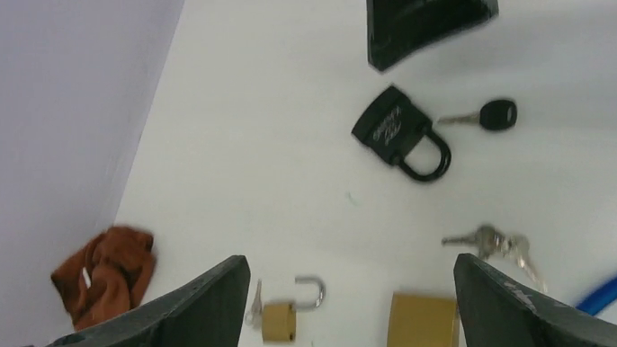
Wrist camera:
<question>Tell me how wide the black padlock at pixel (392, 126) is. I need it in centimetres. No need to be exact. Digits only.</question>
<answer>5</answer>
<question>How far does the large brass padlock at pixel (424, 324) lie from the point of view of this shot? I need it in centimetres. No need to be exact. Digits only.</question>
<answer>28</answer>
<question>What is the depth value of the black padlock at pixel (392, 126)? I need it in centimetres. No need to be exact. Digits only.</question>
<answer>32</answer>
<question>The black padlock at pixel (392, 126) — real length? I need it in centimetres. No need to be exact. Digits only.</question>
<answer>9</answer>
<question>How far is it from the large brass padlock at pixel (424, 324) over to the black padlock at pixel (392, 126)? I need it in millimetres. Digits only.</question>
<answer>158</answer>
